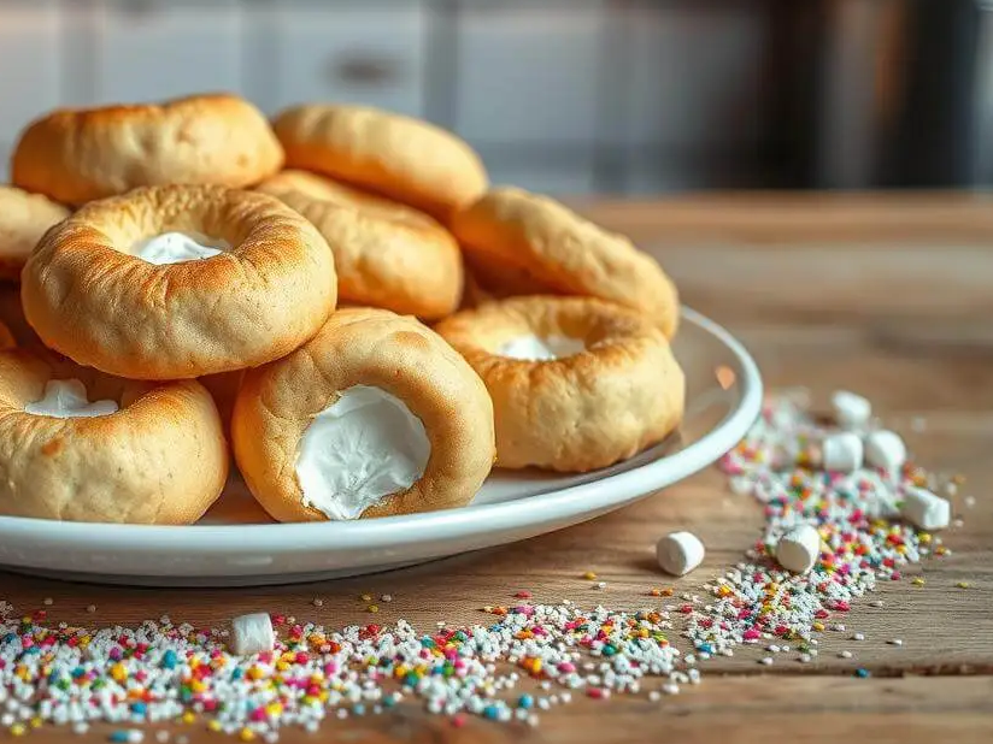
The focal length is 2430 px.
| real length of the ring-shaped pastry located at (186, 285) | 0.077 metres |
